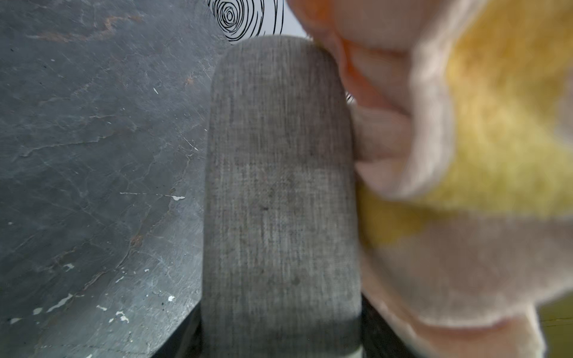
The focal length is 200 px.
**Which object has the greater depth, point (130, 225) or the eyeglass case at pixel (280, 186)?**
Point (130, 225).

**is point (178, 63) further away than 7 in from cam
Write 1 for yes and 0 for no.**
1

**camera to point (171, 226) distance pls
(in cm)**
About 22.8 cm.

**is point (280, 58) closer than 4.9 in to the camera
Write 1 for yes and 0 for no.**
1

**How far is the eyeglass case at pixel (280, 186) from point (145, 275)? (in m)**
About 0.194 m.

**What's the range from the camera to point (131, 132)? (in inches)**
About 9.1 in.

